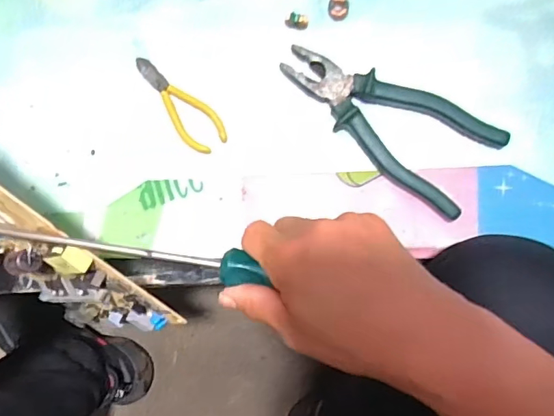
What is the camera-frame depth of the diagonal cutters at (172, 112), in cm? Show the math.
Opposite edges: (138, 57), (210, 153)
Real size parallel to the image plane ≈ 10.7 cm
Size in pixels = √((210 − 138)² + (153 − 57)²) = 120 px
Focal length ≈ 490 px
Depth = focal length × real size ÷ size in pixels = 490 × 10.7 ÷ 120 = 43.7 cm
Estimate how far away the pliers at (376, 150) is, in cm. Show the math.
Opposite edges: (281, 64), (509, 138)
Real size parallel to the image plane ≈ 20.4 cm
Size in pixels = √((509 − 281)² + (138 − 64)²) = 240 px
Depth = focal length × real size ÷ size in pixels = 490 × 20.4 ÷ 240 = 41.6 cm
